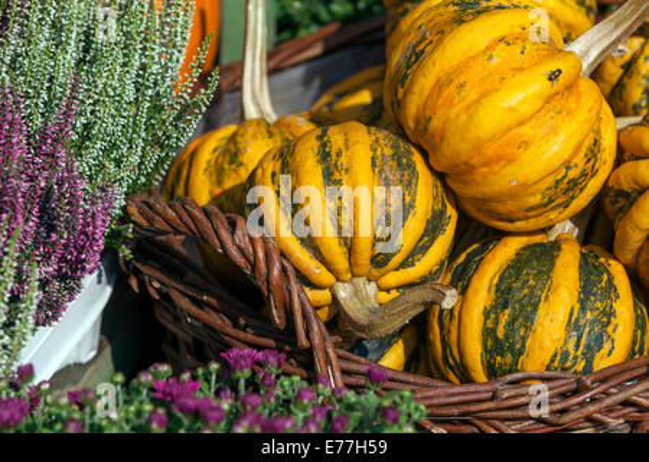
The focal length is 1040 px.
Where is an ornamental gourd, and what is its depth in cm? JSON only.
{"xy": [355, 223], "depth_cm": 70.9}
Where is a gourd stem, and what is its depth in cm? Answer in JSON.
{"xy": [388, 312], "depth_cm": 70.7}
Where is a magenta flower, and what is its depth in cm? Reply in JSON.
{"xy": [241, 358], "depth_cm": 63.3}
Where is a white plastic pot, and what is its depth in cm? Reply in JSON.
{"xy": [74, 327], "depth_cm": 77.5}
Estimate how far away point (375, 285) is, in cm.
73.9
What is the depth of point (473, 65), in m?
0.719
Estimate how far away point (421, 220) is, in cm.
72.5
